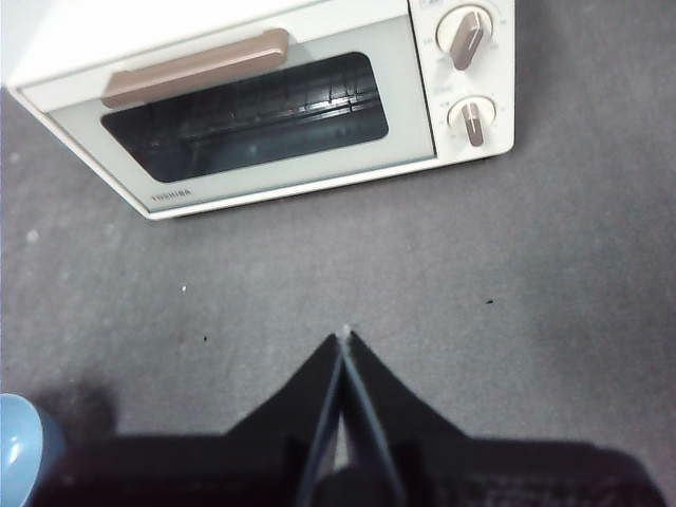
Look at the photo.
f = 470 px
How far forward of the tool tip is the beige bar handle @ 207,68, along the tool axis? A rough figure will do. Still 21 cm.
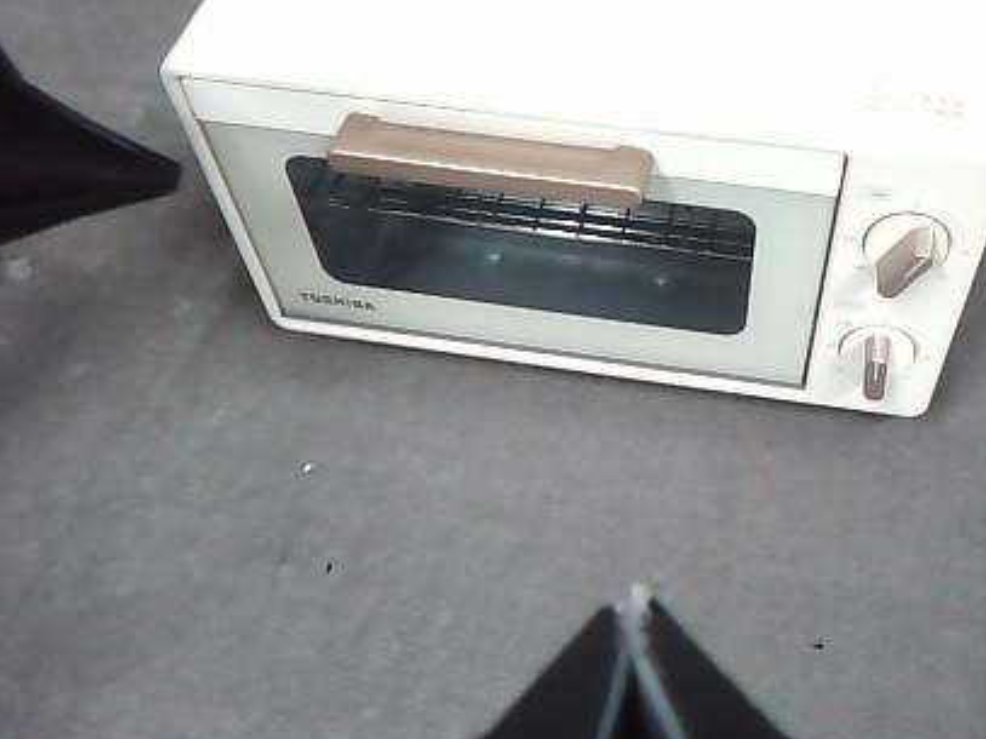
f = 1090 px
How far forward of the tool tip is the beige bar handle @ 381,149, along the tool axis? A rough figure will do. Still 35 cm.
